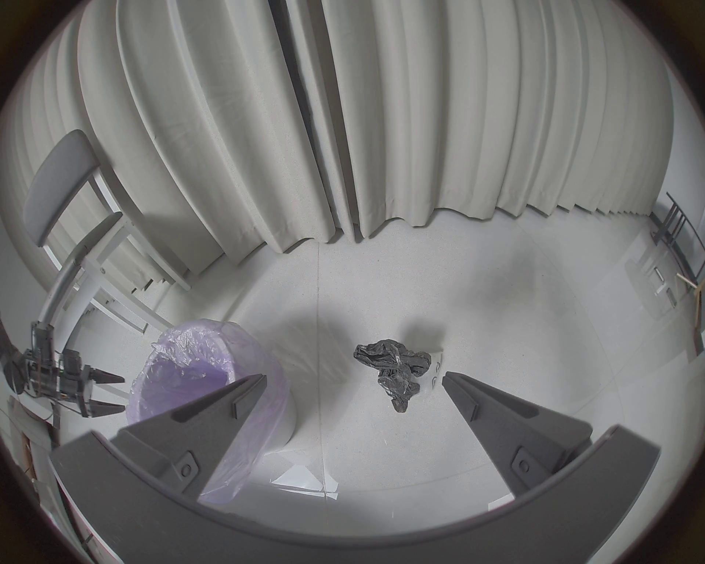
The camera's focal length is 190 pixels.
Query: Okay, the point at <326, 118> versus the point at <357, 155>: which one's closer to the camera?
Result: the point at <326, 118>
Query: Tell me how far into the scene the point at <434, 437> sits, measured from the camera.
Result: around 285mm
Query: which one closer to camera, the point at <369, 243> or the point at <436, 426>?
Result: the point at <436, 426>
